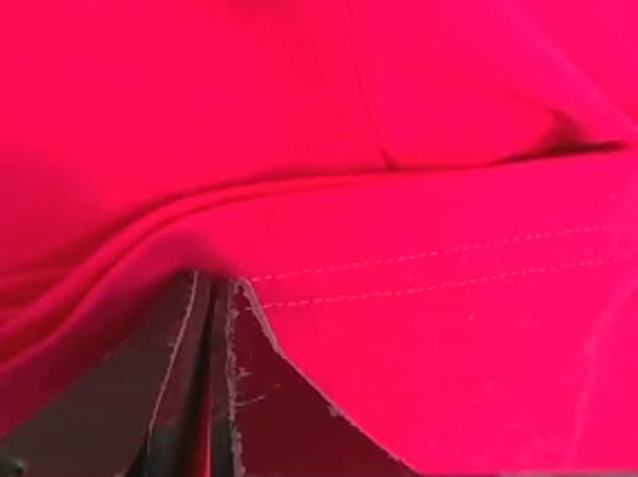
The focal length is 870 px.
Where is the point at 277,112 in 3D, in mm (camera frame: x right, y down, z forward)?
(-7, -22, 151)

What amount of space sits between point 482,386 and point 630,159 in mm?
57

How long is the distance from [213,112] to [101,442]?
76 mm

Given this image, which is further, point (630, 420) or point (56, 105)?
point (630, 420)

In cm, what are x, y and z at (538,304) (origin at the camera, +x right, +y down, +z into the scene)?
(4.5, 1.3, 18.4)

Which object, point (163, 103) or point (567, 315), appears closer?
point (163, 103)

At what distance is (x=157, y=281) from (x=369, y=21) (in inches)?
2.25

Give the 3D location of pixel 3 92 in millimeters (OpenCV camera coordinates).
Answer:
(-48, -22, 127)

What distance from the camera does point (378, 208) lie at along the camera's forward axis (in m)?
0.161

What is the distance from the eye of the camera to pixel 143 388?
0.095 meters

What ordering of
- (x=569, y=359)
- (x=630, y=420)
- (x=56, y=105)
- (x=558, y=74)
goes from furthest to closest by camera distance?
(x=630, y=420), (x=569, y=359), (x=558, y=74), (x=56, y=105)

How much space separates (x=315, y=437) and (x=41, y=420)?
28mm

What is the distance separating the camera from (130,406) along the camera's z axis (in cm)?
9.0

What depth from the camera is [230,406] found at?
9.1 cm

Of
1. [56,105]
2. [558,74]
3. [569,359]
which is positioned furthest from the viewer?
[569,359]

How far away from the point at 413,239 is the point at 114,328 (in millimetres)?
59

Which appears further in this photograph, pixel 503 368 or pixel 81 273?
pixel 503 368

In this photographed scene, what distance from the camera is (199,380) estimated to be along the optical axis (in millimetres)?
105

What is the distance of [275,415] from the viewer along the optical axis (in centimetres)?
8.8

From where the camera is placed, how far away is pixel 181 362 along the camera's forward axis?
0.104m

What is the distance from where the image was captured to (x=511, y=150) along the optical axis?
176mm

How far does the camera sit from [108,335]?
13.8 centimetres
